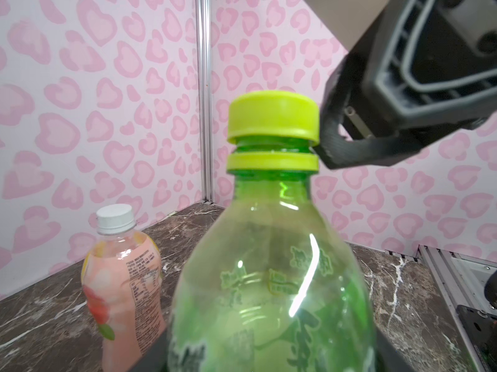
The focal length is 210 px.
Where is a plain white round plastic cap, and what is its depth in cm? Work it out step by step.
Position in the image: (116, 220)
Edges: (111, 204), (118, 233)
Size in the image = √((118 - 111)² + (233 - 204)²) = 30 px
Real size ≈ 3.1 cm
Depth = focal length · real size / size in the image = 210 · 3.1 / 30 = 21.7 cm
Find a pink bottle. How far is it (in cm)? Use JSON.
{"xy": [122, 275], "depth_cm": 20.0}
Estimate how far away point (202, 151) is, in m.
0.78
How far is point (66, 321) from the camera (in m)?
0.32
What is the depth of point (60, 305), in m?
0.34
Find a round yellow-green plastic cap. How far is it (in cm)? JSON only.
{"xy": [267, 112], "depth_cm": 5.8}
